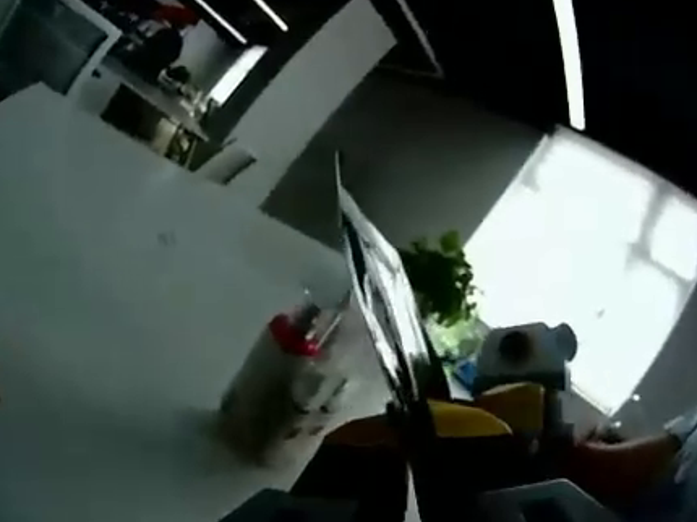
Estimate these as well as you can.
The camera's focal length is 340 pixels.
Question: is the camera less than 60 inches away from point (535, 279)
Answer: No.

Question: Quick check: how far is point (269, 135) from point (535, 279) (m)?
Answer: 2.480 meters.

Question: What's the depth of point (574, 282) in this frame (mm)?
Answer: 2087 millimeters.

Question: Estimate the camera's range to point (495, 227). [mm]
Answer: 2544 millimeters.

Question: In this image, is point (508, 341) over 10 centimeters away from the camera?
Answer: Yes.

